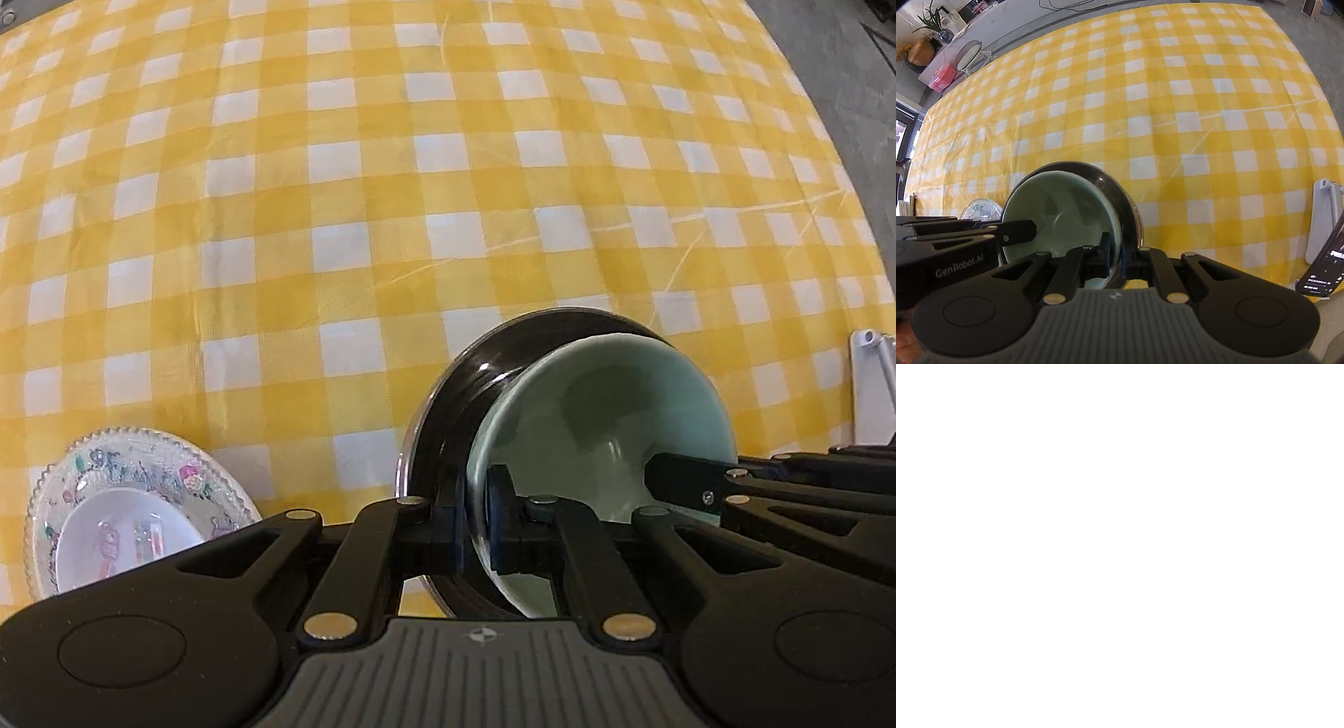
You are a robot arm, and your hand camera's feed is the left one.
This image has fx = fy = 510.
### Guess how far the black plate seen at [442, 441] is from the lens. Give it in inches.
Approx. 5.7 inches.

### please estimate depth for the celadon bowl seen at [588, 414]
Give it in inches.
Approx. 6.7 inches.

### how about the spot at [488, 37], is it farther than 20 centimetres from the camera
Yep.

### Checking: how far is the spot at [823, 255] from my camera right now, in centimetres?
Approx. 31.2 centimetres.

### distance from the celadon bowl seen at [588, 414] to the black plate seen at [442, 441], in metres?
Approx. 0.055 metres.

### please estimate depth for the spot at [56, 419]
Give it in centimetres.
Approx. 21.5 centimetres.

